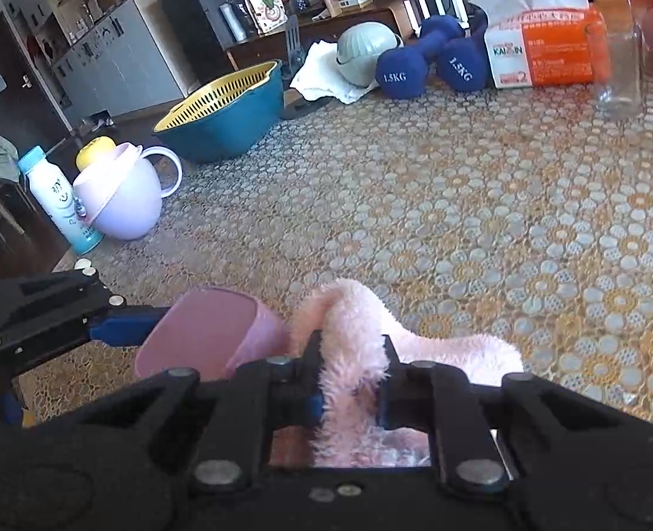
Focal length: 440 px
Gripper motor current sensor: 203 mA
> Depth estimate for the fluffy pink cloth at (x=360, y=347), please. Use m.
That's 0.118 metres.
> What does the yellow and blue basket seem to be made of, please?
It seems to be made of plastic.
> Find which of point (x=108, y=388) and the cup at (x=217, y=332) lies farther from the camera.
I think point (x=108, y=388).
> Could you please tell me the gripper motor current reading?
203 mA
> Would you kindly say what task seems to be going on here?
The gripper seems to be picking up or handling a fluffy pink cloth.
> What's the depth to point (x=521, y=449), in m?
It's about 0.070 metres away.
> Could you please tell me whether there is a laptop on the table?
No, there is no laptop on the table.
